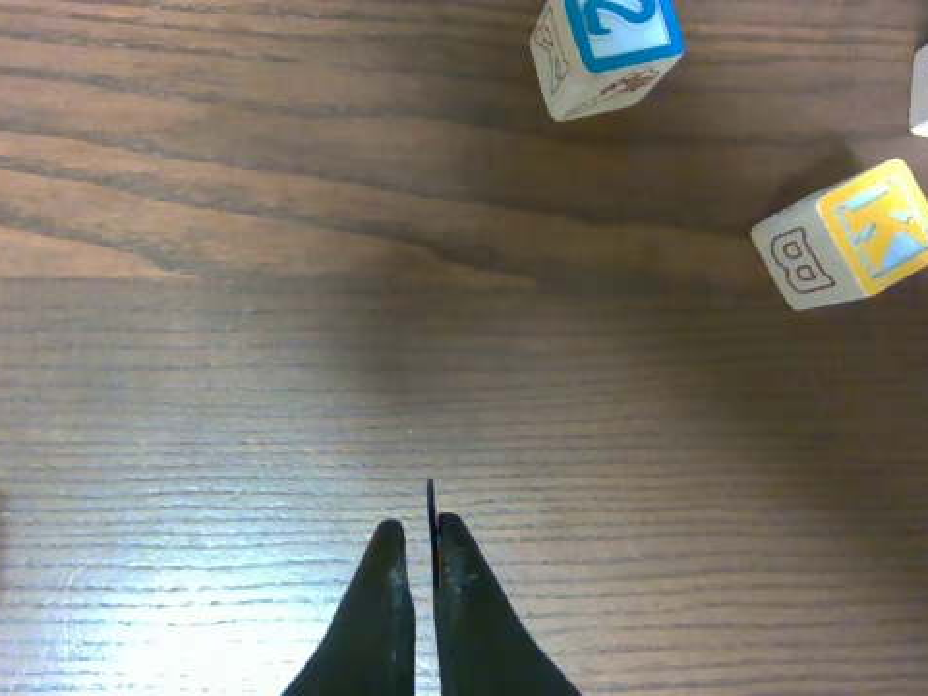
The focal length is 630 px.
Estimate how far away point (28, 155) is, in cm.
18.4
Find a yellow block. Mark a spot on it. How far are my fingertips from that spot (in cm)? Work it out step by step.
Where the fingertips would meet: pixel (404, 575), depth ≈ 9.5 cm
Yellow block: pixel (882, 221), depth ≈ 16.9 cm
Forward = object depth - fingertip depth = 16.9 - 9.5 = 7.4 cm
Right of the fingertips ≈ 13.0 cm
Down from the fingertips ≈ -6.9 cm
Total distance = √(forward² + right² + down²) = √(7.4² + 13.0² + (-6.9)²) = 16.5 cm
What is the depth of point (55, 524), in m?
0.176
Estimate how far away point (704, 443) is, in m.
0.192
